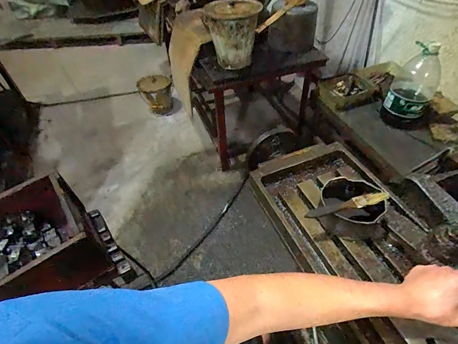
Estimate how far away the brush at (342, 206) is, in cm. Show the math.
Opposite edges: (304, 217), (388, 194)
Physical span across the line of sight ≈ 15.2 cm
Span in the image = √((388 - 304)² + (217 - 194)²) = 87 px
Focal length ≈ 290 px
Distance = focal length · physical span / span in the image = 290 · 15.2 / 87 = 50.7 cm
